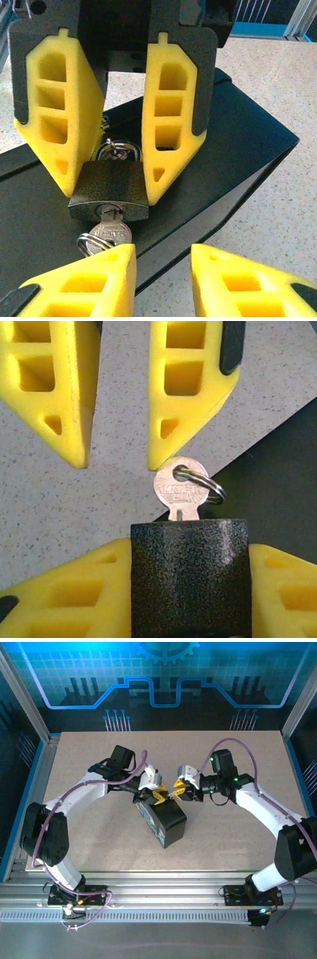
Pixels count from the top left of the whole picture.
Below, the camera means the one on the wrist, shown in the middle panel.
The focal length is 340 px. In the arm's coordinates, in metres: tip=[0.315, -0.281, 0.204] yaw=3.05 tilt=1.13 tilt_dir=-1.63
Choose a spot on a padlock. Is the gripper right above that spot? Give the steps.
Padlock: pixel (189, 576)
Spot straight below the gripper: (191, 564)
Error right in the image ≈ 0.001 m
Error up in the image ≈ -0.006 m
Image right, in the arm's axes = (cos(yaw), sin(yaw)) = (cos(3.05), sin(3.05)) = (-0.996, 0.091)
Image up, in the arm's axes = (-sin(yaw), cos(yaw)) = (-0.091, -0.996)
Move = error right * image right + error up * image up = 0.001 * (-0.996, 0.091) + (-0.006) * (-0.091, -0.996) = (0.000, 0.006) m
Goal = tip + move = (0.315, -0.281) + (0.000, 0.006) = (0.315, -0.275) m
Length of the move = sqrt(0.000^2 + 0.006^2) = 0.006 m
Lined up (within 0.02 m)? 0.006 < 0.02, so yes
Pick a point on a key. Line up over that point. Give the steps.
Key: pixel (180, 486)
Spot straight below the gripper: (191, 564)
Error right in the image ≈ -0.003 m
Error up in the image ≈ 0.020 m
Image right, in the arm's axes = (cos(yaw), sin(yaw)) = (cos(3.05), sin(3.05)) = (-0.996, 0.091)
Image up, in the arm's axes = (-sin(yaw), cos(yaw)) = (-0.091, -0.996)
Move = error right * image right + error up * image up = -0.003 * (-0.996, 0.091) + 0.020 * (-0.091, -0.996) = (0.001, -0.020) m
Goal = tip + move = (0.315, -0.281) + (0.001, -0.020) = (0.316, -0.301) m
Length of the move = sqrt(0.001^2 + (-0.020)^2) = 0.02002 m
Lined up before the move (within 0.02 m)? 0.02002 >= 0.02, so no
